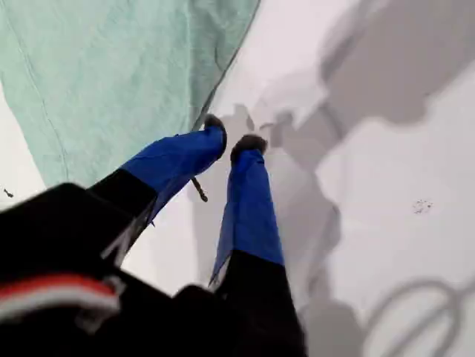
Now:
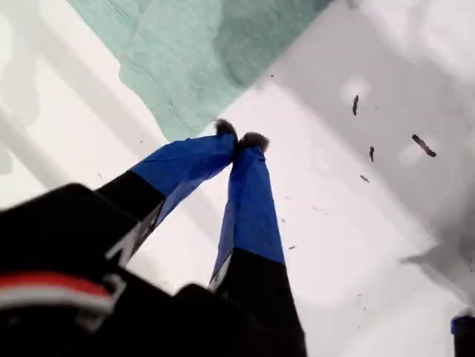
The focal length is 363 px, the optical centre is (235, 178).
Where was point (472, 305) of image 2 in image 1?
out of view
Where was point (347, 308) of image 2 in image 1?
out of view
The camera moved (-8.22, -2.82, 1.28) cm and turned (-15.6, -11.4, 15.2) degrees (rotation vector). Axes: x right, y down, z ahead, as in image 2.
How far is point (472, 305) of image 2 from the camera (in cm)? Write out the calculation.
In image 1: out of view, so can't triangulate
Depth by eye: about 22.8 cm
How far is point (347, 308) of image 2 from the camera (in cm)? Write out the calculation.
In image 1: out of view, so can't triangulate
Depth by eye: about 28.6 cm
